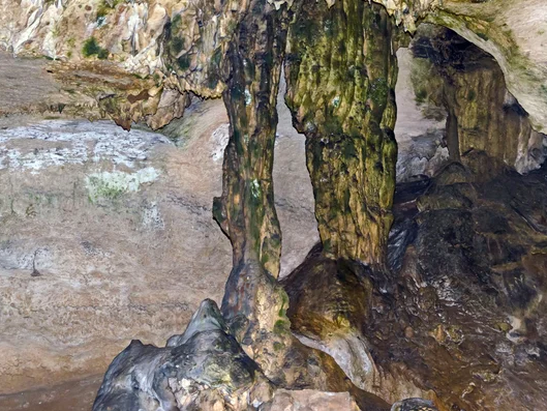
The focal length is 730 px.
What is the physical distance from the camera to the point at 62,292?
12.2 feet

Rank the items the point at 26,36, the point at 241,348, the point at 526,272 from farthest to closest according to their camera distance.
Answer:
the point at 526,272 → the point at 241,348 → the point at 26,36

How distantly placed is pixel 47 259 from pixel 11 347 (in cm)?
46

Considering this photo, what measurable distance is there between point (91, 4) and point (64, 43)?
7.5 inches

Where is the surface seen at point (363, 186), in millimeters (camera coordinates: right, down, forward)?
(463, -96, 3756)

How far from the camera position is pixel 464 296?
3591mm

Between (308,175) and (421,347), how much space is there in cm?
124

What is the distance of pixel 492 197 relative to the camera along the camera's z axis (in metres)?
3.98

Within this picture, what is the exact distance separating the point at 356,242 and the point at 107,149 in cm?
139

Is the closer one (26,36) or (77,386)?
(26,36)

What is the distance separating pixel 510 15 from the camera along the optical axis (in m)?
3.09

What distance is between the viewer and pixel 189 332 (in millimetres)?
2991

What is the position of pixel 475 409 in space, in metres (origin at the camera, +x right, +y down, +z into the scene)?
(0.85, 0.86, 3.08)

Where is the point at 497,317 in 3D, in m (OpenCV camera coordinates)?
(1.07, 0.53, 3.47)

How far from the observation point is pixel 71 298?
374cm

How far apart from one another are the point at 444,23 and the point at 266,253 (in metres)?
1.38

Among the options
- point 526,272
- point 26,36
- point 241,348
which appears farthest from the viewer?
point 526,272

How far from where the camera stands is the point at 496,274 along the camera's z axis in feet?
12.0

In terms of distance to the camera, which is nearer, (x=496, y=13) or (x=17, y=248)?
(x=496, y=13)

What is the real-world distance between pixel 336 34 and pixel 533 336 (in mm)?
1730

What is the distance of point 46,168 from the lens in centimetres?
372

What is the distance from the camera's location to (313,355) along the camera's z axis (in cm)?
319

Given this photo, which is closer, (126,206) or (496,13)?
(496,13)
